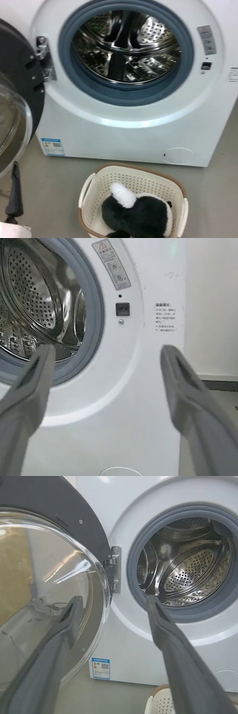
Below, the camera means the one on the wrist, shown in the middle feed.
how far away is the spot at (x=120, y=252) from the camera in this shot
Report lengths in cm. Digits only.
39.7
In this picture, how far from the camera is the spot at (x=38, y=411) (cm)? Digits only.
8.9
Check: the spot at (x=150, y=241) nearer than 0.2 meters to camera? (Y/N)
N
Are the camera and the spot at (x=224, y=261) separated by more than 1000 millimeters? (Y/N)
N
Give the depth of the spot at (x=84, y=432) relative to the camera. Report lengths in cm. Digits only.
55.4
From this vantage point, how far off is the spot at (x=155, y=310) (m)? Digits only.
0.411
